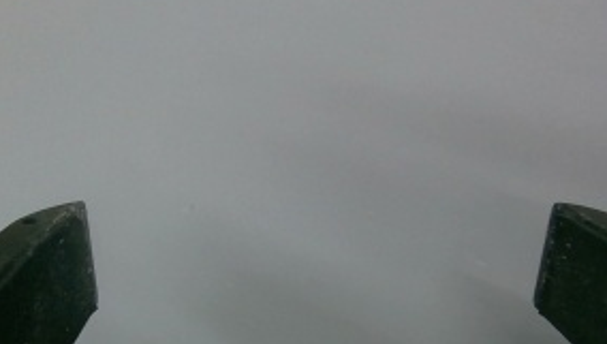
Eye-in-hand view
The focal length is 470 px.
(1) How far away from the viewer does the spot at pixel (392, 174) sit?
Solution: 13.1 centimetres
(2) please estimate depth for the spot at pixel (39, 110)
Solution: 16.5 centimetres
(3) Tell me the distance from the camera to the spot at pixel (486, 278).
Solution: 11.2 centimetres
